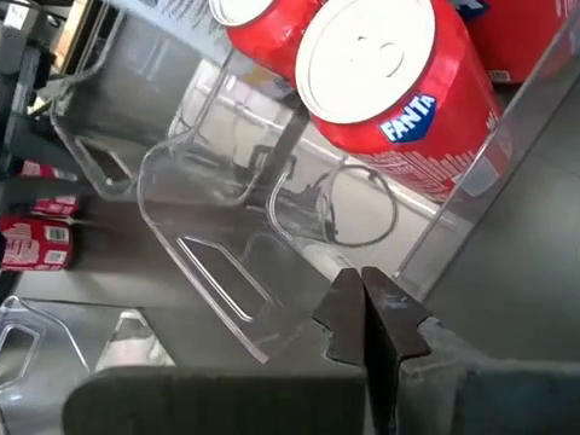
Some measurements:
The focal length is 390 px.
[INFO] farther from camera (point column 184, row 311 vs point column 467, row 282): Point column 184, row 311.
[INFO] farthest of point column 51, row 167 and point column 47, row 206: Point column 47, row 206.
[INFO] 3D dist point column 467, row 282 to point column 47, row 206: 48.3 cm.
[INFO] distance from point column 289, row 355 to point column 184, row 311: 32.9 cm.
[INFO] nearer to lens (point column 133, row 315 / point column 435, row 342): Point column 435, row 342.
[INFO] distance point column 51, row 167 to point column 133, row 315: 18.0 cm.
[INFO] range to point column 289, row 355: 6.1 cm.
